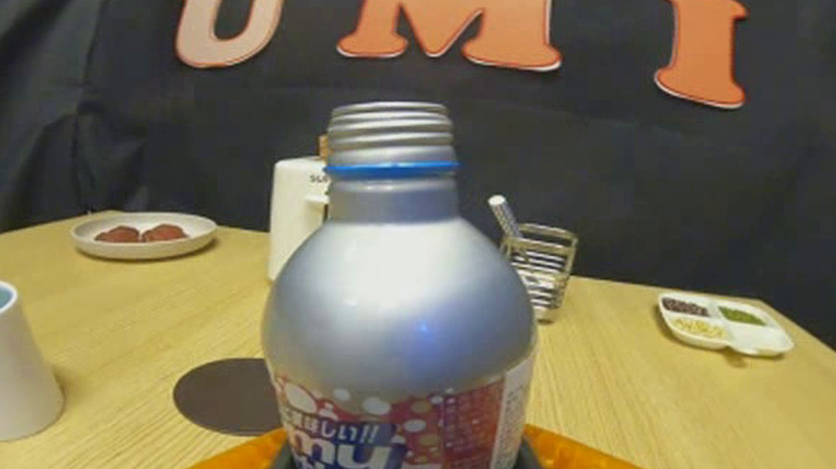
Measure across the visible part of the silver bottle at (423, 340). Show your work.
True span ~ 6.1 cm
Endpoints: (266, 323), (533, 353)
Apparent span = sqrt((533 - 266)**2 + (353 - 323)**2) = 269 px
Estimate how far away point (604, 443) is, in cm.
26.0
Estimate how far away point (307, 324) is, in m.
0.10
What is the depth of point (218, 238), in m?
0.66
